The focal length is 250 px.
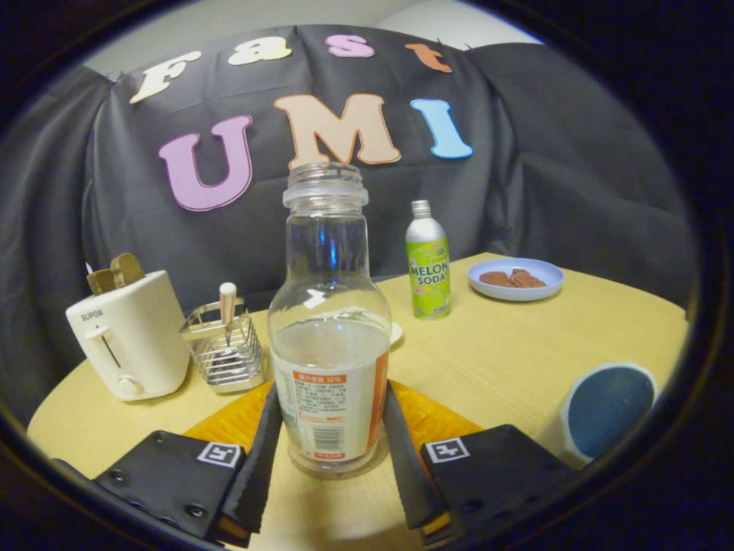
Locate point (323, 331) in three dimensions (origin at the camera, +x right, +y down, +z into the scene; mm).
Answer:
(-17, 25, 95)

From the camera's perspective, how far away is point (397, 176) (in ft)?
2.21

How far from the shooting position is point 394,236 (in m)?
0.71

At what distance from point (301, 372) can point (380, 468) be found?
0.12m

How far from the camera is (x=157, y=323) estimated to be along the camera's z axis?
22.1 centimetres

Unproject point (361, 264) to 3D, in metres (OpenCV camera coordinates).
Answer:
(-0.002, -0.006, 0.109)

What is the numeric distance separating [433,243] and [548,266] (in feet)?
1.00

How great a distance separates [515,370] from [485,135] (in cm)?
90.6

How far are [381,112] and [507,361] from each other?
79.5 cm

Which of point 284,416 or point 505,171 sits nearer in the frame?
point 284,416

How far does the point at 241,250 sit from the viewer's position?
1.938ft

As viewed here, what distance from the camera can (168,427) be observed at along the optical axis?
0.14 meters

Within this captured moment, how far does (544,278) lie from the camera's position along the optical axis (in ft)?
1.32

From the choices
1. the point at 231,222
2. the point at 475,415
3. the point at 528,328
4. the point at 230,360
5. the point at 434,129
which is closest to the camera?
the point at 475,415

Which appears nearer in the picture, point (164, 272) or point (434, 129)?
point (164, 272)

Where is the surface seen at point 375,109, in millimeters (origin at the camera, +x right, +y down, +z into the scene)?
(48, -587, 614)

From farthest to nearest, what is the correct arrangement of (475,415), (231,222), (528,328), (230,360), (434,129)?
(434,129) > (231,222) > (528,328) > (230,360) > (475,415)

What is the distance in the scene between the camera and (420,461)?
62 mm

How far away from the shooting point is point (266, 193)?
57.9 centimetres

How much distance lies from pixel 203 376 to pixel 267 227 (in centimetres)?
48.3

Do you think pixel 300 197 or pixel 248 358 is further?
pixel 248 358

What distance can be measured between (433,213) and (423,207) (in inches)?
17.12

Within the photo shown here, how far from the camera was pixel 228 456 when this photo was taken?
0.172ft
